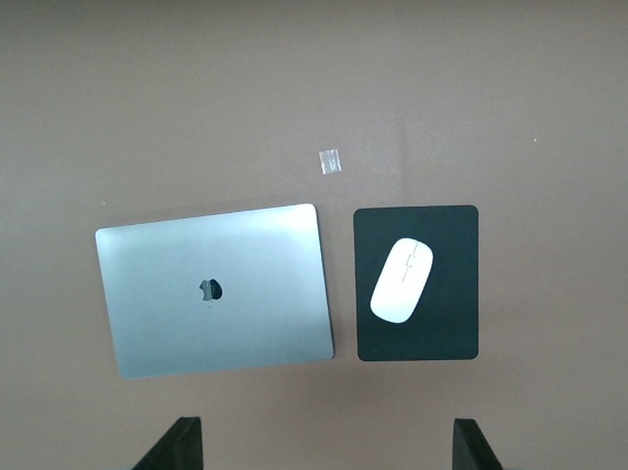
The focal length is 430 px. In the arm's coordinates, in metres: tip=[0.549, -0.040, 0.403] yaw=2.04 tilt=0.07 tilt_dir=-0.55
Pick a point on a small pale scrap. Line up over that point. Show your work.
Small pale scrap: at (330, 161)
Going straight down, the gripper lands at: (366, 276)
Error right in the picture ~ -0.045 m
Error up in the picture ~ 0.151 m
Picture right, in the arm's axes = (cos(yaw), sin(yaw)) = (cos(2.04), sin(2.04)) = (-0.452, 0.892)
Picture up, in the arm's axes = (-sin(yaw), cos(yaw)) = (-0.892, -0.452)
Move = error right * picture right + error up * picture up = -0.045 * (-0.452, 0.892) + 0.151 * (-0.892, -0.452) = (-0.114, -0.108) m
Target = tip + move = (0.549, -0.040) + (-0.114, -0.108) = (0.435, -0.148) m
Distance to move = sqrt((-0.114)**2 + (-0.108)**2) = 0.157 m
Lined up to begin with (within 0.02 m)? 0.157 >= 0.02, so no
